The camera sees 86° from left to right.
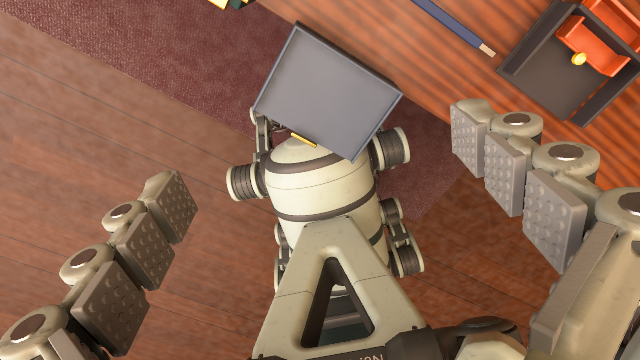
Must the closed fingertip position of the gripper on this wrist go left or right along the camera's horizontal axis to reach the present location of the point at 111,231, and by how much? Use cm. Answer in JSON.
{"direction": "left", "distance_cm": 7.2}

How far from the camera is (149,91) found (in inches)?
48.81

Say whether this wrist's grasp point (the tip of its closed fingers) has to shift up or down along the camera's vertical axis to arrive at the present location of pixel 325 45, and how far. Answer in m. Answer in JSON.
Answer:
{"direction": "up", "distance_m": 0.151}

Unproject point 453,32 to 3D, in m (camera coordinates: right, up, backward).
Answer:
(0.180, 0.199, -0.466)

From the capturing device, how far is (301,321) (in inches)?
22.82

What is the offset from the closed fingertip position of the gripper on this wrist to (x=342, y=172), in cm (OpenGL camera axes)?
(5.1, 0.7, -59.9)

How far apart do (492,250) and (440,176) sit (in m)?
0.552

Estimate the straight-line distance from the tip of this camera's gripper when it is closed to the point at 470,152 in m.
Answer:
0.062

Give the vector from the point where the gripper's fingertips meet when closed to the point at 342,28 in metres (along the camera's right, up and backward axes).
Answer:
(0.032, 0.193, -0.311)

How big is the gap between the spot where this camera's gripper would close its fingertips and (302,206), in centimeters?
63.5

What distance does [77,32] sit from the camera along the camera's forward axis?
3.677 feet

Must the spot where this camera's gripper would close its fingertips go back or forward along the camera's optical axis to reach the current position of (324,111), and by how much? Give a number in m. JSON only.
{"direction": "forward", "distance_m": 0.311}

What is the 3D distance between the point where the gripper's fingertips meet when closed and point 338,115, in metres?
0.325

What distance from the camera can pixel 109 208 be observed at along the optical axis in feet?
4.891

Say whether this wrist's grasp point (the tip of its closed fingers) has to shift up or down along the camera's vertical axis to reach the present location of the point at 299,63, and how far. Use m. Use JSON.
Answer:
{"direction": "up", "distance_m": 0.135}

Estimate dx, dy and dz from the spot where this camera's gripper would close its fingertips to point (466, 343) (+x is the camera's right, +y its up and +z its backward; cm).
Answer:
(18.5, -21.2, -28.1)

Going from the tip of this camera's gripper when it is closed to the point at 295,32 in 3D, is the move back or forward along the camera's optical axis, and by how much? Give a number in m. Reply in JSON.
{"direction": "forward", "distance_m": 0.255}

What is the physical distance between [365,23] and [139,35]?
97.4 cm

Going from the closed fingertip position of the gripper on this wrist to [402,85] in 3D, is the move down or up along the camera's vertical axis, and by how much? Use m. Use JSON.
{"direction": "up", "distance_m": 0.129}

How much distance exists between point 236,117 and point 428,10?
3.134ft
